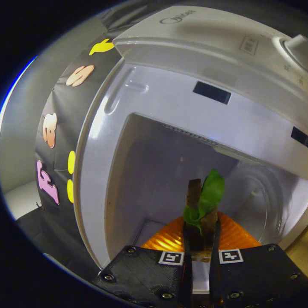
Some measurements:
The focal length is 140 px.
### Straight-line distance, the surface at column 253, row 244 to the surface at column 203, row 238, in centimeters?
4.1 centimeters

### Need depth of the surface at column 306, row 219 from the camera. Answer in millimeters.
61 millimeters

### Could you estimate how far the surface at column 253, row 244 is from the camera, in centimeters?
5.6 centimeters

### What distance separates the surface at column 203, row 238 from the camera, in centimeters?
8.8 centimeters

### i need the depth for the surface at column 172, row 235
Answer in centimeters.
8.9 centimeters

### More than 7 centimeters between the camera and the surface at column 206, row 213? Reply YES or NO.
YES

